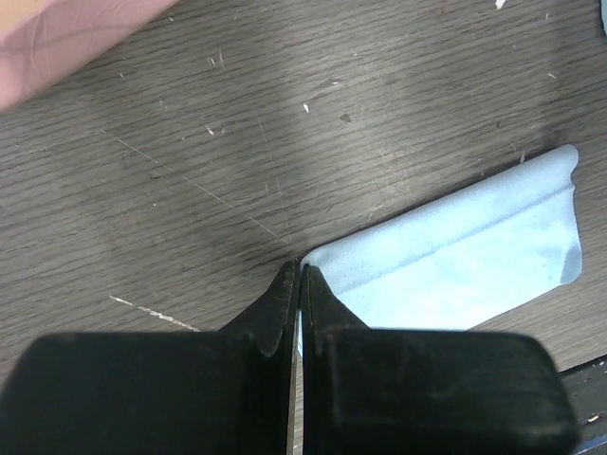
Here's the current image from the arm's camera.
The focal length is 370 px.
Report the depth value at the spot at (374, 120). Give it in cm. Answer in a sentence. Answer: In this image, the depth of the spot at (374, 120) is roughly 13.8 cm.
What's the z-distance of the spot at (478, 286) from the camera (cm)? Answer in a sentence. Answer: Judging by eye, the spot at (478, 286) is 17.1 cm from the camera.
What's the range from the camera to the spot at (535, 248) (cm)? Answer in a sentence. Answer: The distance from the camera to the spot at (535, 248) is 17.0 cm.
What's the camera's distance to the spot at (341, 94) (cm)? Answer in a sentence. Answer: The distance from the camera to the spot at (341, 94) is 13.3 cm.
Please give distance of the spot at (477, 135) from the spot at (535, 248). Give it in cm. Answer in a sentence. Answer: The segment joining the spot at (477, 135) and the spot at (535, 248) has a length of 6.4 cm.
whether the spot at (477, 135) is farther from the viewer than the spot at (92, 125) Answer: yes
